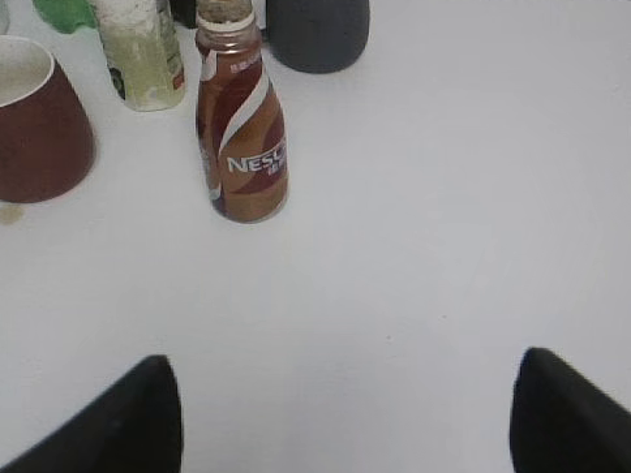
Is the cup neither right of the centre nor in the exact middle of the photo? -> yes
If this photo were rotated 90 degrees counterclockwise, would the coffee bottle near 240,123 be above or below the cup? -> above
